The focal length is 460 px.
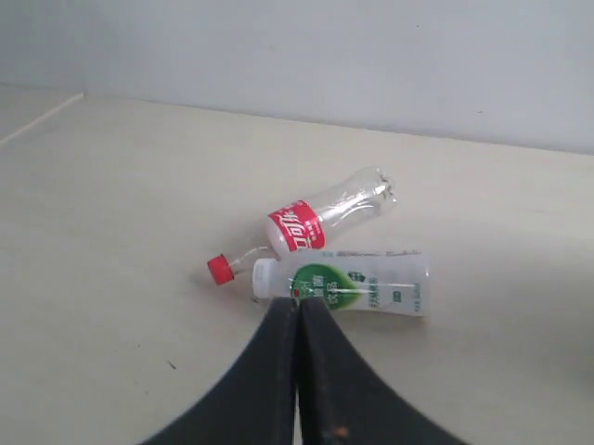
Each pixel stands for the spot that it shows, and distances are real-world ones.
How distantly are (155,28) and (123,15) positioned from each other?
0.225ft

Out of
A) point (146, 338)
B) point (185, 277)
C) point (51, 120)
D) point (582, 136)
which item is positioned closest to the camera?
point (146, 338)

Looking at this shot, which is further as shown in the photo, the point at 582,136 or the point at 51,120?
the point at 51,120

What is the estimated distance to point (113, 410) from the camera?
427mm

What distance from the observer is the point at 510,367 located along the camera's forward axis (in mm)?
405

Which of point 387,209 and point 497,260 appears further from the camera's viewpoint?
point 387,209

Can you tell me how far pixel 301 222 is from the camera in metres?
0.508

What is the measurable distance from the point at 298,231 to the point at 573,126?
0.408m

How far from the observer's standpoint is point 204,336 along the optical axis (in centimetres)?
47.6

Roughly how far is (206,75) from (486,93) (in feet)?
1.582

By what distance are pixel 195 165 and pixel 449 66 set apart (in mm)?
407

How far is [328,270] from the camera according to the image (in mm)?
442

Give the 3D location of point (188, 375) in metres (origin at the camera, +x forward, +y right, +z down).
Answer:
(0.444, -0.102, 0.164)

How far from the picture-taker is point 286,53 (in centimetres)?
74.0

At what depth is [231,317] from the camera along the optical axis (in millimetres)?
490

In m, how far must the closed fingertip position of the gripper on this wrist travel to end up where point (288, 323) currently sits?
0.022

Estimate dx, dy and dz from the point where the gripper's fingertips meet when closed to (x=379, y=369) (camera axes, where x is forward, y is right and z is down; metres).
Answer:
(0.300, 0.075, 0.117)

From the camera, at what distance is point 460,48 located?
61.7cm

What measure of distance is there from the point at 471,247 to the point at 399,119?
0.279 meters

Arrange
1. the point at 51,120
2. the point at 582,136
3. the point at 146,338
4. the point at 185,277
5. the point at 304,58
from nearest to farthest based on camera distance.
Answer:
the point at 146,338, the point at 185,277, the point at 582,136, the point at 304,58, the point at 51,120

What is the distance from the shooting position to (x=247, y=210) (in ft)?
2.058

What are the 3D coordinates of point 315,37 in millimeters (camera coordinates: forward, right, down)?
(701, 30, -256)

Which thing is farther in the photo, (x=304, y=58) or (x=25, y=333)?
(x=304, y=58)

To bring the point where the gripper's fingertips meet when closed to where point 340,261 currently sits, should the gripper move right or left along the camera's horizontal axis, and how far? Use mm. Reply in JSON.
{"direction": "right", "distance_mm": 42}

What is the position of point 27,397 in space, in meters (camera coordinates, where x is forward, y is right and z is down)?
(0.450, -0.261, 0.188)

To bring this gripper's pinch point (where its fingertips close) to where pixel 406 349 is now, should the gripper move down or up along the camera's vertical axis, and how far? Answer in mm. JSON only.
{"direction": "down", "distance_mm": 102}

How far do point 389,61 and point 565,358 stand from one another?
447mm
